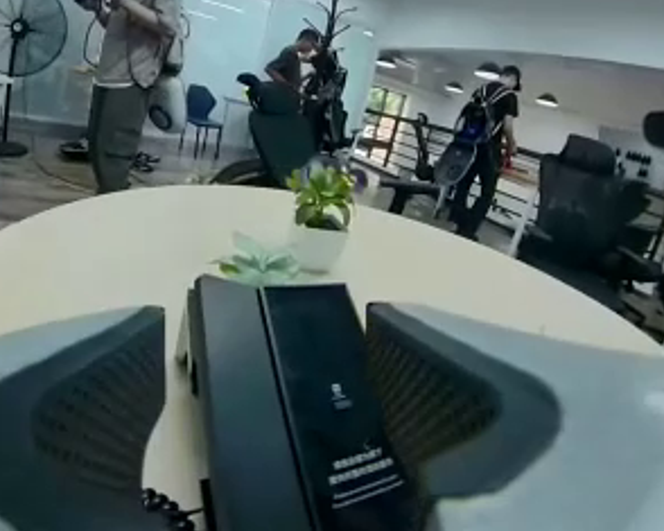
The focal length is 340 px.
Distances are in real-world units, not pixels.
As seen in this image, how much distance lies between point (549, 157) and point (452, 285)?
64.21 inches

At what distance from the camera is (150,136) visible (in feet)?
11.973

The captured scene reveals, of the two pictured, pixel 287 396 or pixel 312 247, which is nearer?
pixel 287 396

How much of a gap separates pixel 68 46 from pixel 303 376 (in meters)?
4.527

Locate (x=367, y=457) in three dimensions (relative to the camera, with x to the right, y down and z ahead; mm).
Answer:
(21, 104, 190)

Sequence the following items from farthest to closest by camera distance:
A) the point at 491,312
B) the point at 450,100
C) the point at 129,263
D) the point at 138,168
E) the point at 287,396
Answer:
1. the point at 450,100
2. the point at 138,168
3. the point at 491,312
4. the point at 129,263
5. the point at 287,396

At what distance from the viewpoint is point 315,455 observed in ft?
0.586

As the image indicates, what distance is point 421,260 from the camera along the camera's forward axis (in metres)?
0.665

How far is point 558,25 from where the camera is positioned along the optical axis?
310.9 centimetres

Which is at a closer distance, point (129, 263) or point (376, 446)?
point (376, 446)

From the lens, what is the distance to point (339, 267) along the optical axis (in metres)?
0.539

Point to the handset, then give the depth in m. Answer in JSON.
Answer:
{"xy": [229, 455], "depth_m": 0.158}

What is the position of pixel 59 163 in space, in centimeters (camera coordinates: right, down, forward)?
(-217.4, -67.5, 213.5)

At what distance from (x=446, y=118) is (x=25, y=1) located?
639.3cm

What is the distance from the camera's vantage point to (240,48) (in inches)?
150.12

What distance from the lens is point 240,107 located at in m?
3.938

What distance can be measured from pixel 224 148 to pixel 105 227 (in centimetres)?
412.8

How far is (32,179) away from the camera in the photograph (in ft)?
5.778
